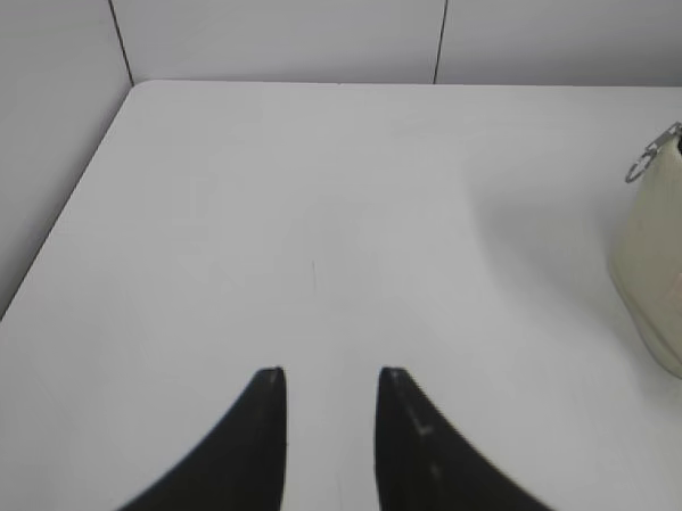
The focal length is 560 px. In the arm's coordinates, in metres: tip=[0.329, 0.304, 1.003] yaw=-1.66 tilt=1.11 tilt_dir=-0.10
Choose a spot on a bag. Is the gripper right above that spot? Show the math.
Bag: at (651, 262)
Where the gripper would land: below the picture
Offset right in the picture ≈ 0.236 m
Offset up in the picture ≈ 0.214 m
Picture right, in the arm's axes = (cos(yaw), sin(yaw)) = (cos(-1.66), sin(-1.66)) = (-0.089, -0.996)
Picture up, in the arm's axes = (-sin(yaw), cos(yaw)) = (0.996, -0.089)
Move = offset right · picture right + offset up · picture up = 0.236 · (-0.089, -0.996) + 0.214 · (0.996, -0.089) = (0.192, -0.254) m
Goal = tip + move = (0.329, 0.304) + (0.192, -0.254) = (0.521, 0.050) m
Length of the move = √(0.192² + (-0.254)²) = 0.318 m
Lined up (within 0.02 m)? 0.318 ≥ 0.02, so no
